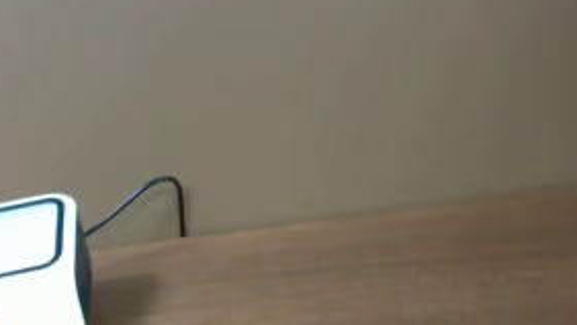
Camera-wise, the surface at column 402, row 133 or the surface at column 195, row 301, which is closer?
Answer: the surface at column 195, row 301
Given 90 centimeters, is the surface at column 498, row 111 nearer the camera than that?
Answer: yep
What's the camera depth reading for the surface at column 267, row 195?
Answer: approx. 63.6 centimeters
I'd like the distance from the camera to the surface at column 222, row 274.
Answer: approx. 56.0 centimeters
